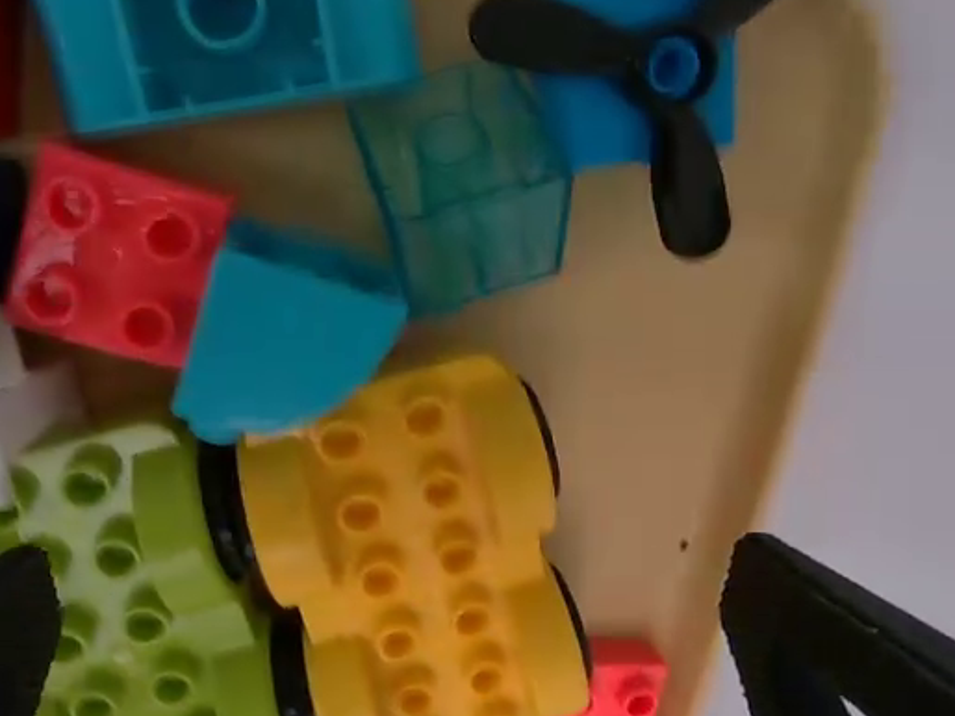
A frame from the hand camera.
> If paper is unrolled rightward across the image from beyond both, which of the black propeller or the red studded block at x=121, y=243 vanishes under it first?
the red studded block
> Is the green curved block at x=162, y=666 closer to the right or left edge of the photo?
left
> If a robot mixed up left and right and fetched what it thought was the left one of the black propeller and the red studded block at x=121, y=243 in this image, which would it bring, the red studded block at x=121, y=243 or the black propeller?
the black propeller
